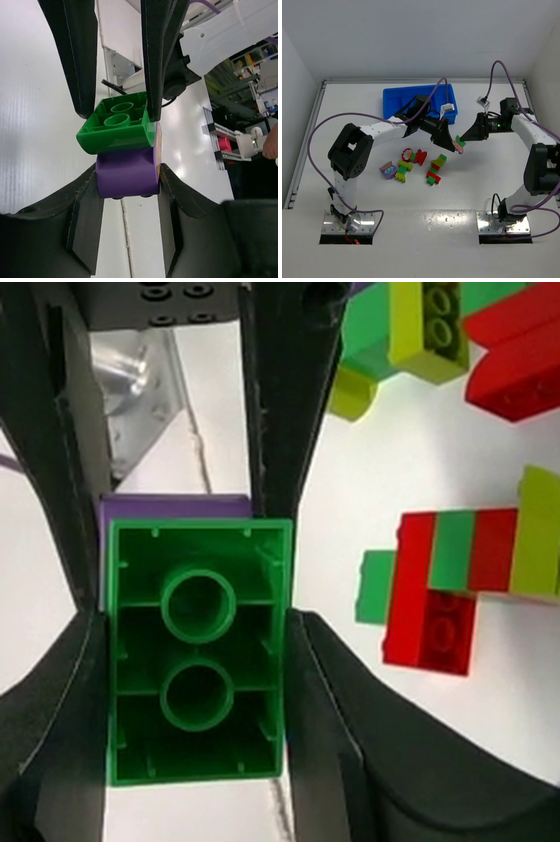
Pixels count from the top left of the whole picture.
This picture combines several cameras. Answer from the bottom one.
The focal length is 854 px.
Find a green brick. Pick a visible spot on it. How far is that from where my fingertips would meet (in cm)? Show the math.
Where the fingertips would meet: pixel (198, 636), depth ≈ 14.9 cm
Green brick: pixel (199, 650), depth ≈ 15.1 cm
Forward = object depth − fingertip depth = 15.1 − 14.9 = 0.2 cm
Right of the fingertips ≈ 0.0 cm
Down from the fingertips ≈ 0.3 cm
Distance = √(forward² + right² + down²) = √(0.2² + 0.0² + 0.3²) = 0.4 cm
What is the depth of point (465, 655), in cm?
34.7
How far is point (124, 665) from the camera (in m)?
0.149
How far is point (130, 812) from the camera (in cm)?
52.3
